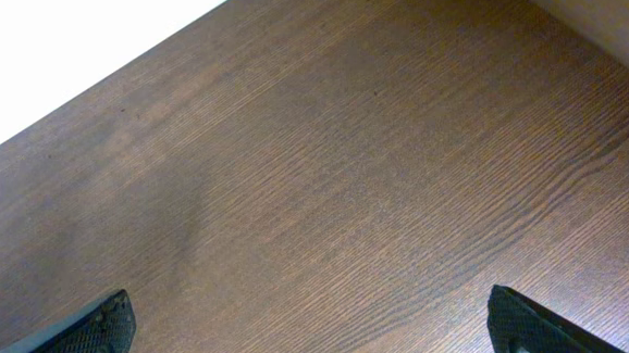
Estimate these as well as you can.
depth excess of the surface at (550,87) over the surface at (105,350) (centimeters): 28.0
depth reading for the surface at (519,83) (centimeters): 36.5
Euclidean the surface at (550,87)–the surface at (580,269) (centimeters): 17.9
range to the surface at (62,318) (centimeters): 31.8
